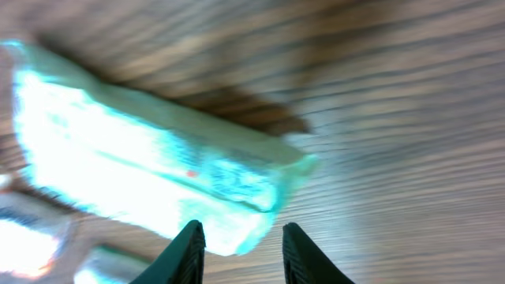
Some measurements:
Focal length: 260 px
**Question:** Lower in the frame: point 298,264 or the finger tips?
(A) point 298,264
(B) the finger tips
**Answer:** A

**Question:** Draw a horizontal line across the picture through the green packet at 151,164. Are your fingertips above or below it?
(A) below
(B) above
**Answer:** A

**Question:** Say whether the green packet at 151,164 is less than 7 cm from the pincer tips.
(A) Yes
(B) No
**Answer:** A

